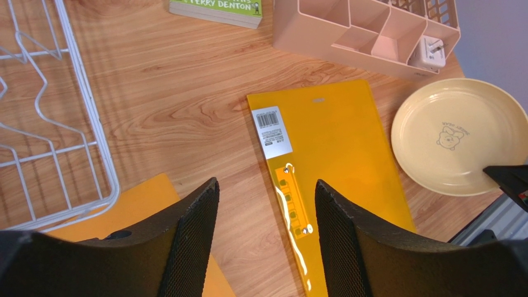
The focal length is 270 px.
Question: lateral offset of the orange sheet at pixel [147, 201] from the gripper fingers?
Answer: 14.4 centimeters to the left

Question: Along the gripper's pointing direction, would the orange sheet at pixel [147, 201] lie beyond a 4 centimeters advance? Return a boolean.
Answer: True

